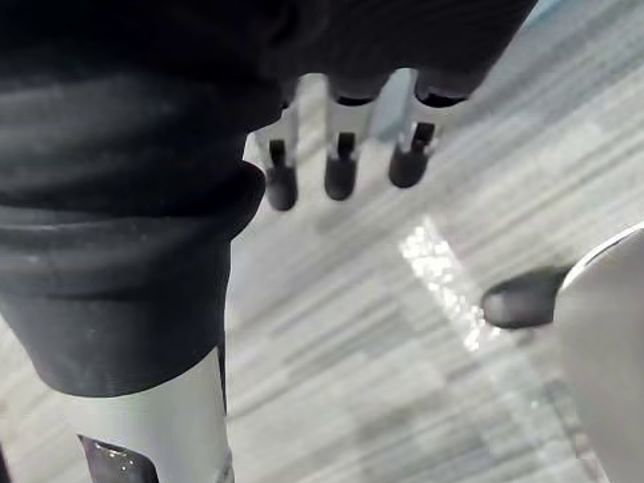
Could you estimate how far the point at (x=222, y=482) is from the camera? Somewhere near 3.1 inches.
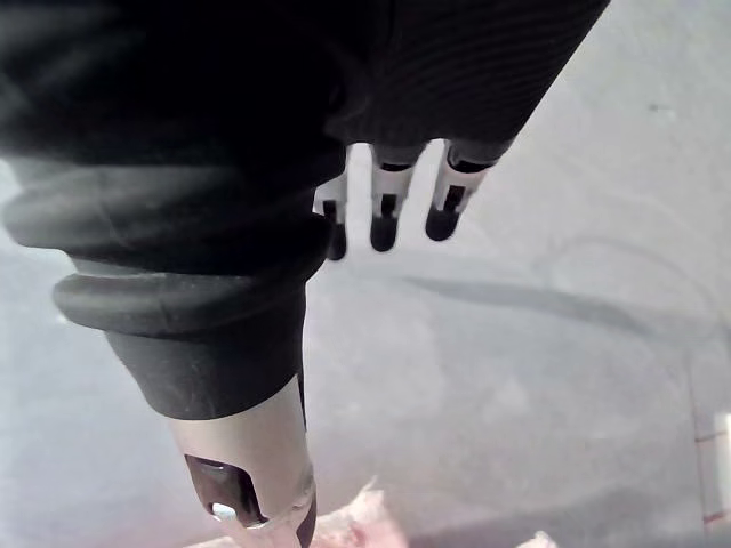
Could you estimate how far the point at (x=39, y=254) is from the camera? Somewhere near 5.4 inches.
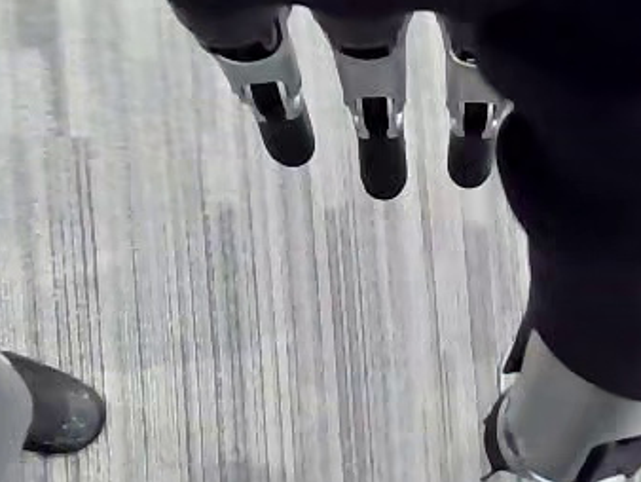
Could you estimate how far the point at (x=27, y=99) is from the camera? Somewhere near 22.8 inches.
